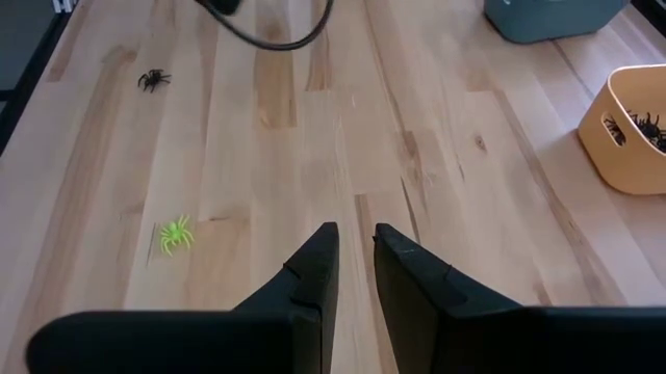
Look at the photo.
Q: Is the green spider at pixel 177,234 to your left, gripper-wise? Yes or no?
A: Yes
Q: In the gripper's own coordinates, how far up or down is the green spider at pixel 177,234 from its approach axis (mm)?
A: 76 down
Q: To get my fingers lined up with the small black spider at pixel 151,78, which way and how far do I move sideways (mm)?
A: 204 to the left
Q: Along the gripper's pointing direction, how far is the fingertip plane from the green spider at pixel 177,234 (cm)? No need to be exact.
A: 14
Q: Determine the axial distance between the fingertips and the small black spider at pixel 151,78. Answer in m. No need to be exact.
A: 0.28
